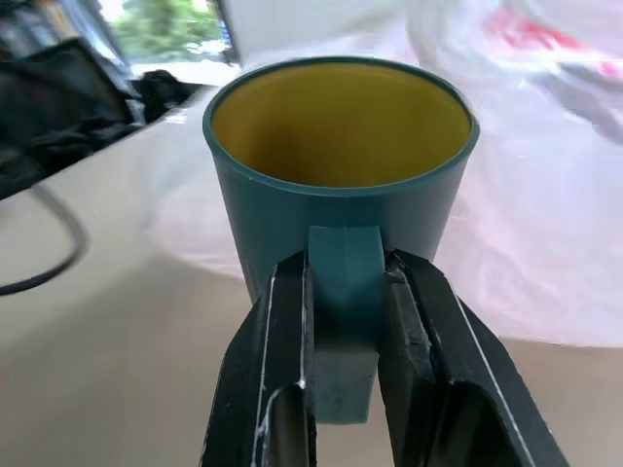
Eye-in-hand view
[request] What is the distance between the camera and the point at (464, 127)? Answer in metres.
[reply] Approximately 0.097 m.
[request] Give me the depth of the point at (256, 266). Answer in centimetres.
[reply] About 10.8 cm.
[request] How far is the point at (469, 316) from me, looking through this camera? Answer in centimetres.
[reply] It's roughly 6.5 cm from the lens.
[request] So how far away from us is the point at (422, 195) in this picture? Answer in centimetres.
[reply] Around 8.4 cm.
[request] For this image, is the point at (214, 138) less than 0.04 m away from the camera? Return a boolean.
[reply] false
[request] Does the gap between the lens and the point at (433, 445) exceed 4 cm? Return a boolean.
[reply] true
